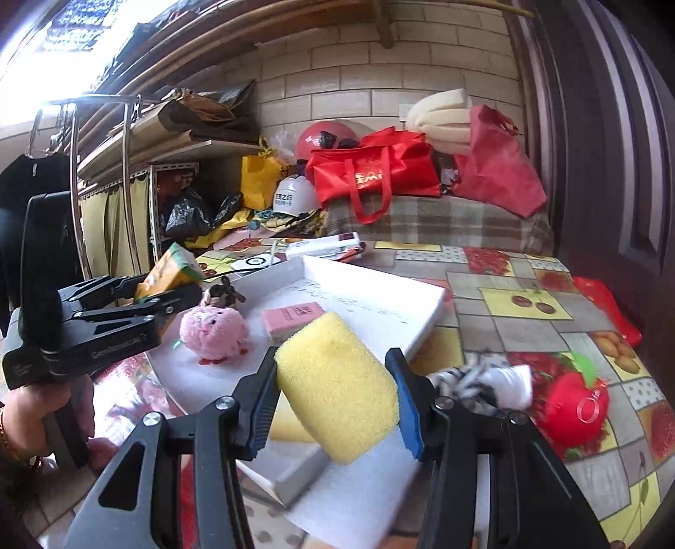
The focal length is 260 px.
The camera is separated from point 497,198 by 59.5 centimeters.
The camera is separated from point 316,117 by 98.2 centimeters.
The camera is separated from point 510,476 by 4.3 centimeters.
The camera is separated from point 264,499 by 11.9 centimeters.
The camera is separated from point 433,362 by 24.6 centimeters.
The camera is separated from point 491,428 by 6.3 centimeters.
